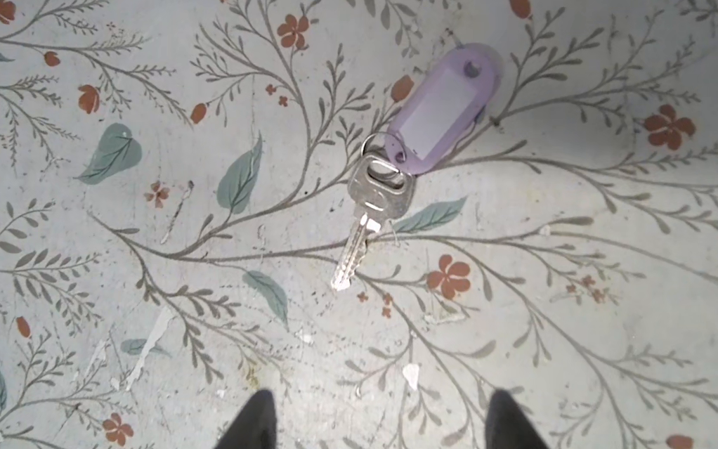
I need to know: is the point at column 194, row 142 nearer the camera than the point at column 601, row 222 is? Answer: No.
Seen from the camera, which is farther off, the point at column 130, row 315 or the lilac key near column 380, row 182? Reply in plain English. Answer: The point at column 130, row 315, it's more distant.
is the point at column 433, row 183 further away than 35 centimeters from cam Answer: No.
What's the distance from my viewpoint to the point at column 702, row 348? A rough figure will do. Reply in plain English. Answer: Roughly 16 centimeters.
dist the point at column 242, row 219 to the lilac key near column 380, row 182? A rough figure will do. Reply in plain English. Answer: I'd say 6 centimeters.
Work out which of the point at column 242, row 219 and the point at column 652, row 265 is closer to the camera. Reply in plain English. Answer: The point at column 652, row 265 is nearer.
